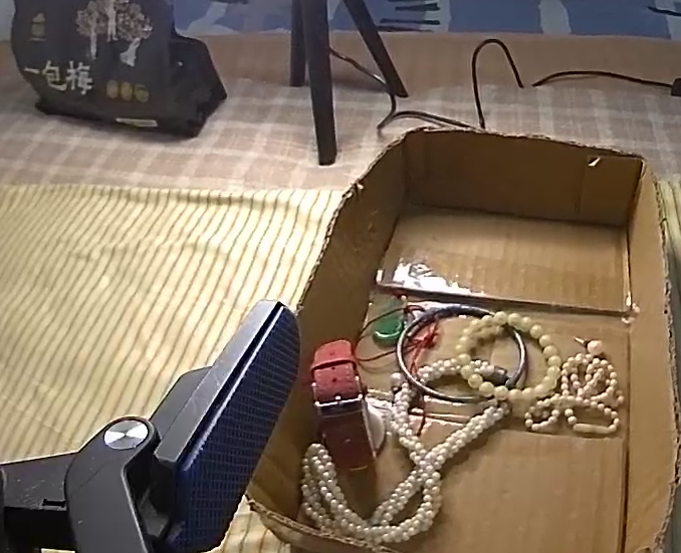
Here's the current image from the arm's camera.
the green pendant near (385, 331) distance to camera: 35.5 cm
the spot at pixel (295, 342) vs the red watch strap near (337, 379) nearer camera: the spot at pixel (295, 342)
the spot at pixel (537, 262) camera distance: 37.2 cm
